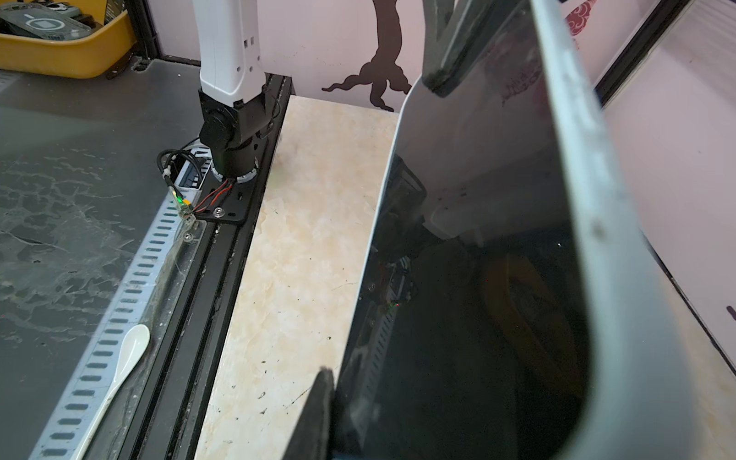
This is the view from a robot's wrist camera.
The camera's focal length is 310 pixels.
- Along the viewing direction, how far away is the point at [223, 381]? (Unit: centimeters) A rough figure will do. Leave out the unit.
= 33
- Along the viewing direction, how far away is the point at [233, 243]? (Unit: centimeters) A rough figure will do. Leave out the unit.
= 43
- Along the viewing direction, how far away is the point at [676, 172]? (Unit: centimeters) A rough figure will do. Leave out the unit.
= 59
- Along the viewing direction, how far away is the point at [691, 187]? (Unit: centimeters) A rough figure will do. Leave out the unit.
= 57
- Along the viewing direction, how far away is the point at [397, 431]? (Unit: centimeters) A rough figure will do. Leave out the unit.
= 7
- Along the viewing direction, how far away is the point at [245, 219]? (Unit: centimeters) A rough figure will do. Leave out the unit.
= 45
